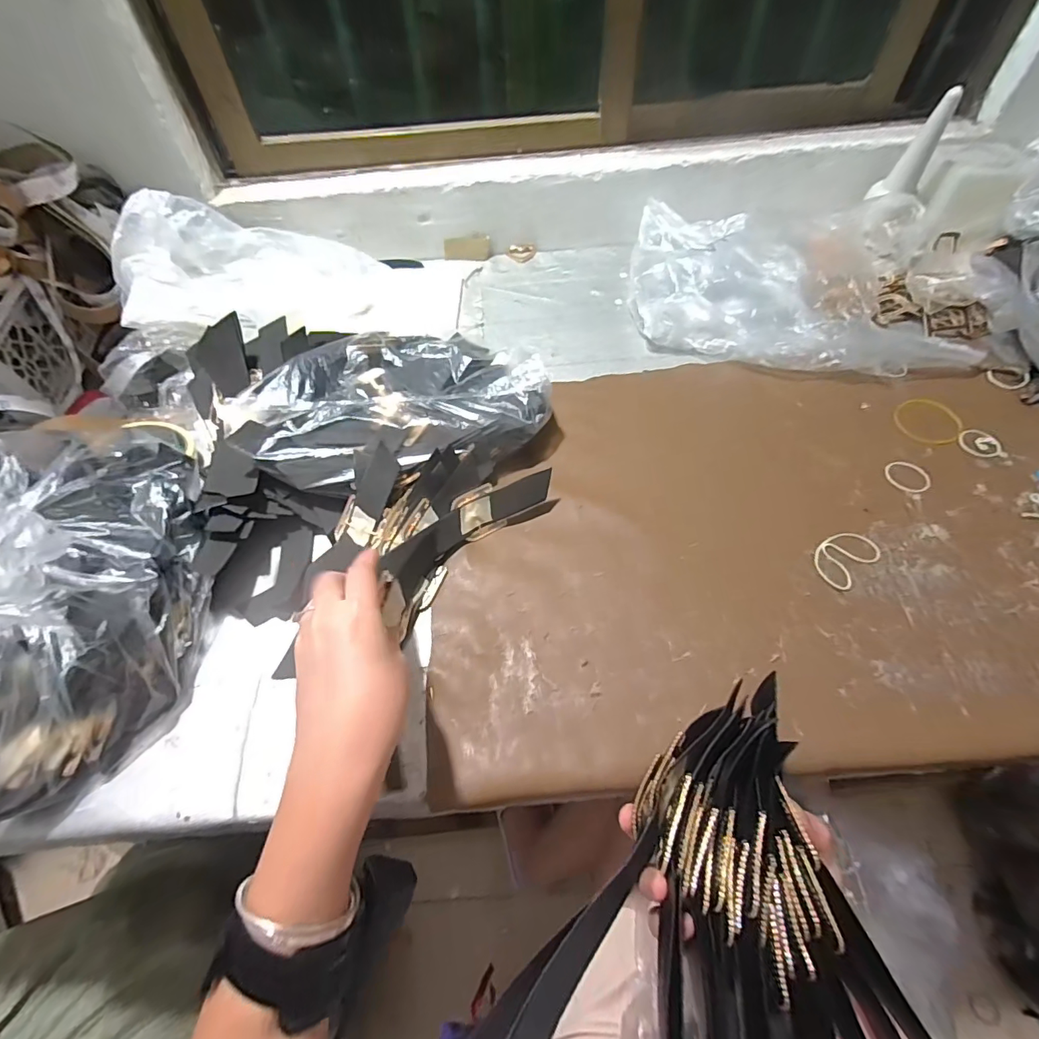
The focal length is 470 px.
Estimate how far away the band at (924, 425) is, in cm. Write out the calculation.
Edges: (893, 411), (963, 432)
Physical size ≈ 8.3 cm
Apparent size = sqrt((963 - 893)^2 + (432 - 411)^2) = 73 px
Depth = focal length * physical size / apparent size = 470 * 8.3 / 73 = 53.4 cm
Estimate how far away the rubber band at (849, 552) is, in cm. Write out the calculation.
Edges: (866, 536), (822, 581)
Physical size ≈ 5.9 cm
Apparent size = sqrt((866 - 822)^2 + (581 - 536)^2) = 63 px
Depth = focal length * physical size / apparent size = 470 * 5.9 / 63 = 44.0 cm
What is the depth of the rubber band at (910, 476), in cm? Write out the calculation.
Edges: (884, 466), (930, 488)
Physical size ≈ 5.4 cm
Apparent size = sqrt((930 - 884)^2 + (488 - 466)^2) = 51 px
Depth = focal length * physical size / apparent size = 470 * 5.4 / 51 = 49.8 cm
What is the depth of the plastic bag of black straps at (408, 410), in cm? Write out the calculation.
Edges: (228, 440), (545, 372)
Physical size ≈ 36.3 cm
Apparent size = sqrt((545 - 228)^2 + (440 - 372)^2) = 324 px
Depth = focal length * physical size / apparent size = 470 * 36.3 / 324 = 52.7 cm
